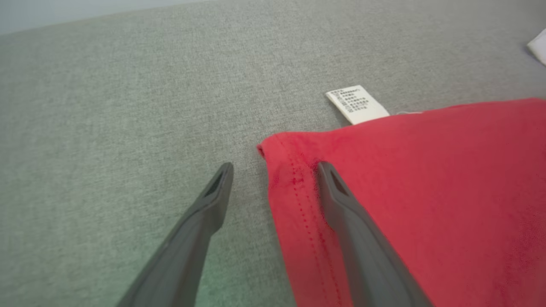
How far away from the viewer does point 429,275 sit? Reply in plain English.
It's 9.8 centimetres away.
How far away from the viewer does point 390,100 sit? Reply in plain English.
It's 14.8 centimetres away.
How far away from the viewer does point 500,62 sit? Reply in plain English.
It's 18.8 centimetres away.
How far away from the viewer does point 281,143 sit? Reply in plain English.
It's 11.7 centimetres away.
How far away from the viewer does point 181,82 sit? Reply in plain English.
It's 13.9 centimetres away.
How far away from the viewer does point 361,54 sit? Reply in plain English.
It's 16.8 centimetres away.
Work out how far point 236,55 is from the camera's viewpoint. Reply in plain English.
Depth: 15.4 centimetres.
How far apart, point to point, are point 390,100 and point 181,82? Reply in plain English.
It's about 14.7 centimetres.
